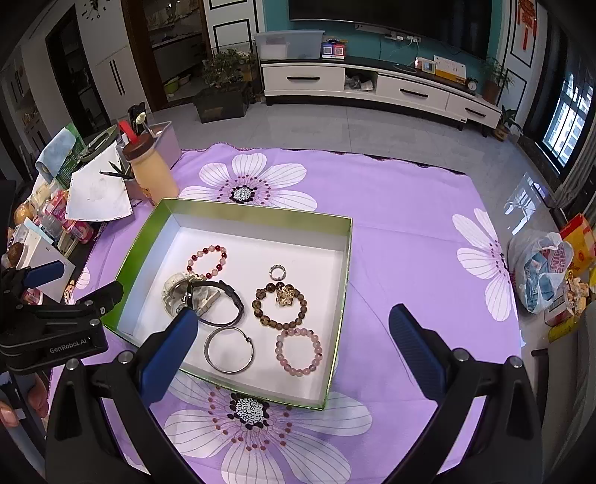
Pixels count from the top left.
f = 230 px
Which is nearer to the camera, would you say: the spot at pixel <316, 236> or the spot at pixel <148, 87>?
The spot at pixel <316, 236>.

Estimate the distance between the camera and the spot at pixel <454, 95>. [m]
About 1.17 meters.

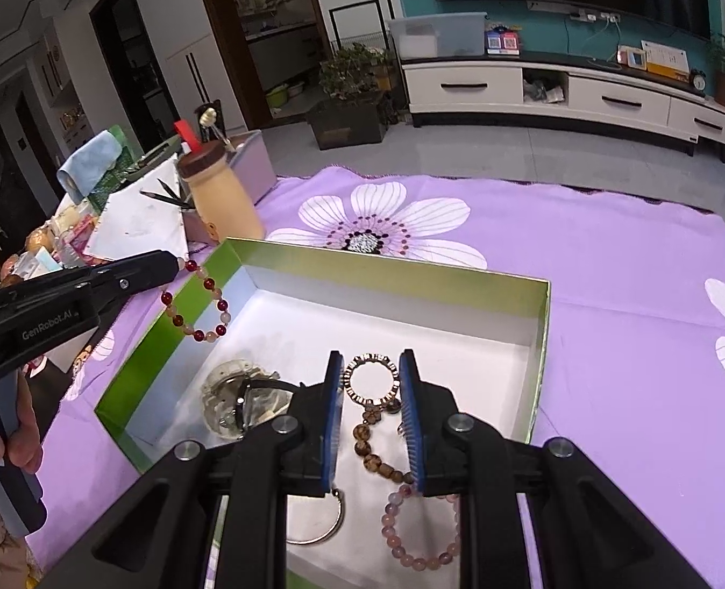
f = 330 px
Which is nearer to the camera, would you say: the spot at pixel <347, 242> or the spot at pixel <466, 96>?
The spot at pixel <347, 242>.

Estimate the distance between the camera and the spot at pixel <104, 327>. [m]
About 0.38 meters.

